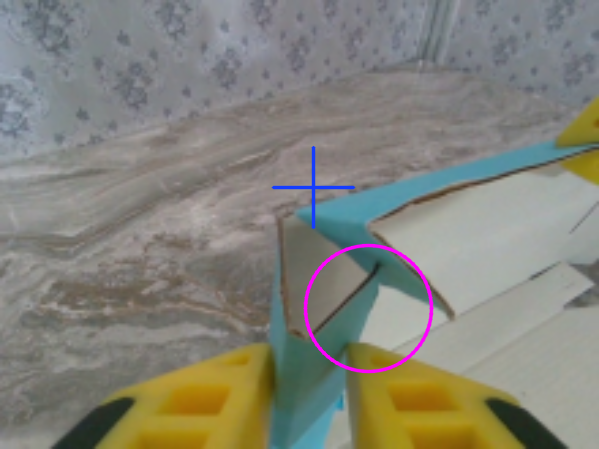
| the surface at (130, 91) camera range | 39.1 centimetres. |
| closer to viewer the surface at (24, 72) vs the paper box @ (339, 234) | The paper box @ (339, 234). |
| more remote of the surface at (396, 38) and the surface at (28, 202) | The surface at (396, 38). |
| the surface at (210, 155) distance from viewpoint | 35.3 centimetres. |
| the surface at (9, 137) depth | 34.1 centimetres. |
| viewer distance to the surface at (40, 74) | 33.2 centimetres. |
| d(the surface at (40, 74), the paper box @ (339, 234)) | 38.5 centimetres. |
